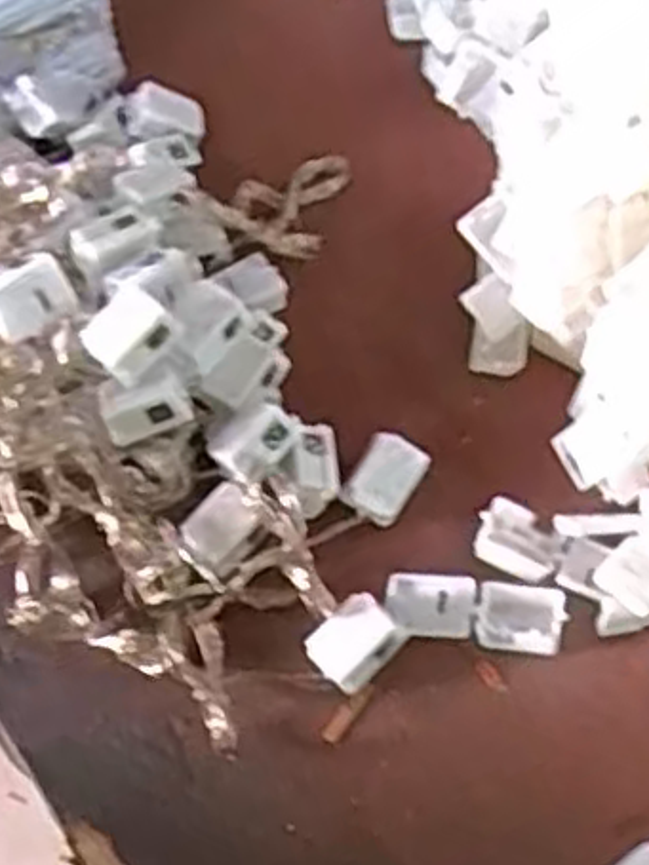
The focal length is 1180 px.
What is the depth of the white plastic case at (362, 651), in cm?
36.6
